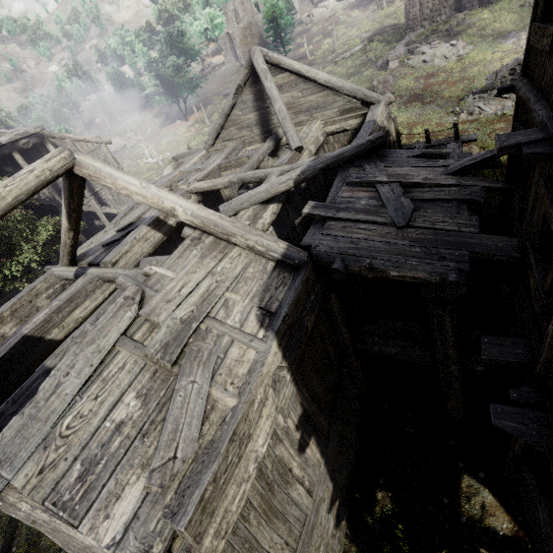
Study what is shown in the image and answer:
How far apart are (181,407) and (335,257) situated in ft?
12.0

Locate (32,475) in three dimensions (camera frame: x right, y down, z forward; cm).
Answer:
(-268, 218, 344)

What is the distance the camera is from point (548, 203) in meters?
4.18

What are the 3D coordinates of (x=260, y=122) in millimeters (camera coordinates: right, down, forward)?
(-755, -7006, 13986)

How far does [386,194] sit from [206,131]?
4414 cm

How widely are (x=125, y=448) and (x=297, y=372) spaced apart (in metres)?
2.81

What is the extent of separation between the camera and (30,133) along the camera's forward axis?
20116 mm

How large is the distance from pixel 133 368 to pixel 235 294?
1.90 meters

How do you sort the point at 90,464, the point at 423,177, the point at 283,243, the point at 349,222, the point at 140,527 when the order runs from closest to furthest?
the point at 140,527 → the point at 90,464 → the point at 283,243 → the point at 349,222 → the point at 423,177

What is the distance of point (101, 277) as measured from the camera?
347 inches

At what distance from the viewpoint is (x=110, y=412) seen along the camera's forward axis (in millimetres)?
3944

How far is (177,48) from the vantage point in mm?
74946

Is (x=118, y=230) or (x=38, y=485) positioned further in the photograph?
(x=118, y=230)

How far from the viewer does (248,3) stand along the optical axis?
65.4 metres

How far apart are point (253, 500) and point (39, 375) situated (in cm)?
485

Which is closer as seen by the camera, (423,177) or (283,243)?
(283,243)

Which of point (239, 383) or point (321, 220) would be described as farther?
point (321, 220)

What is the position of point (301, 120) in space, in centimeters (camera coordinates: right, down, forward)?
(105, -668, 1323)

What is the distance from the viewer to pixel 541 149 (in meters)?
4.01

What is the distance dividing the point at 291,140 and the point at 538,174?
7.54 metres

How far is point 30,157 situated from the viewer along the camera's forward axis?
2210 cm

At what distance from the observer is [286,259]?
19.1ft

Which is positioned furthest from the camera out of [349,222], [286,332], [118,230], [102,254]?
[118,230]
